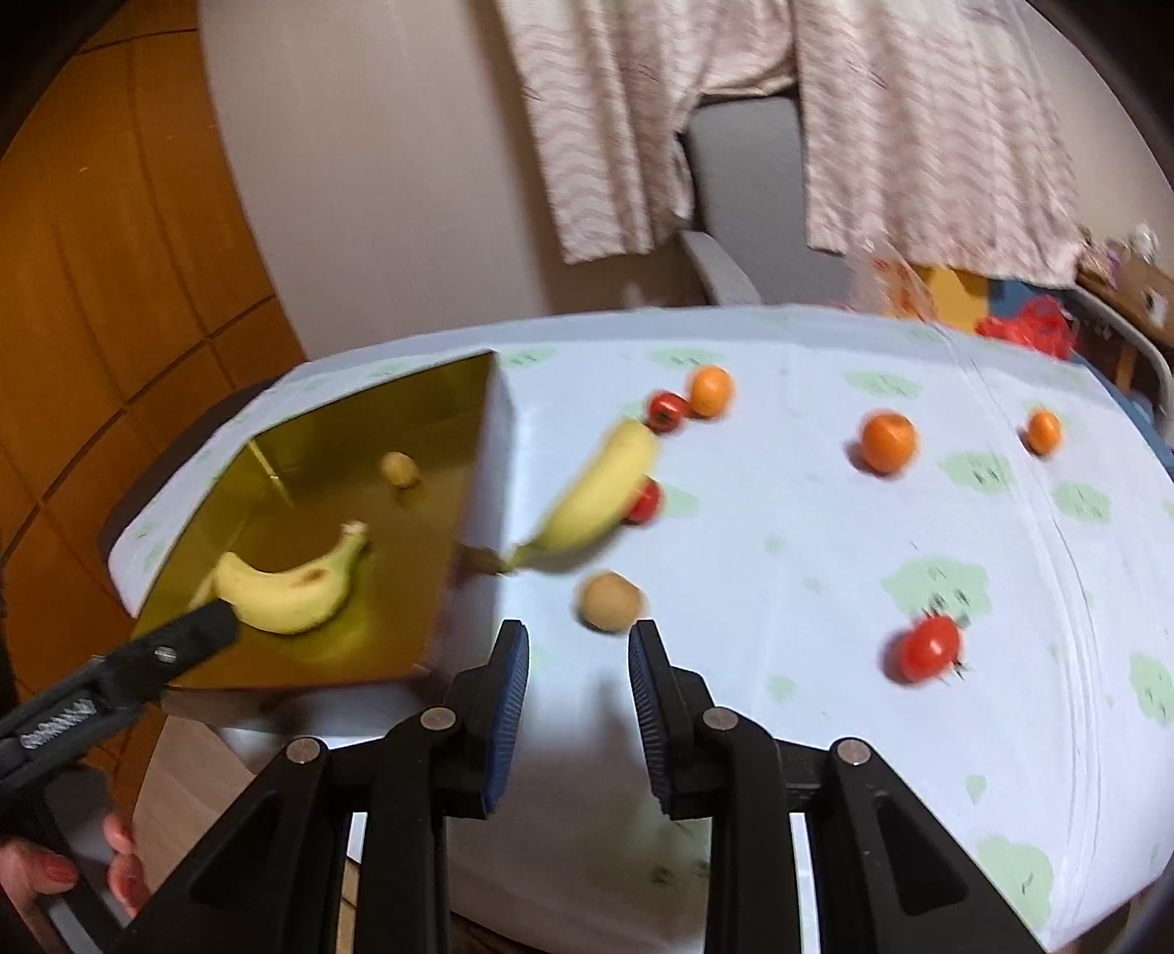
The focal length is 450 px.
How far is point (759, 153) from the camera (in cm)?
68.9
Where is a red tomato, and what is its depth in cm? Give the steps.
Location: (646, 514)
Edge pixels: (635, 524), (658, 485)
Size in pixels = √((658 - 635)² + (524 - 485)²) = 45 px
Real size ≈ 2.4 cm
Depth = focal length × real size / size in pixels = 450 × 2.4 / 45 = 24.0 cm
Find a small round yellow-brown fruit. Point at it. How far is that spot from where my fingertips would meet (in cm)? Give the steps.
Where the fingertips would meet: at (580, 636), depth ≈ 12.9 cm
Small round yellow-brown fruit: at (609, 601), depth ≈ 18.7 cm
Ahead = object depth - fingertip depth = 18.7 - 12.9 = 5.8 cm
Right of the fingertips ≈ 1.3 cm
Down from the fingertips ≈ 0.1 cm
Straight-line distance = √(ahead² + right² + down²) = √(5.8² + 1.3² + 0.1²) = 5.9 cm
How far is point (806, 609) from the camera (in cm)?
18.4
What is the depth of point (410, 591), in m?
0.24
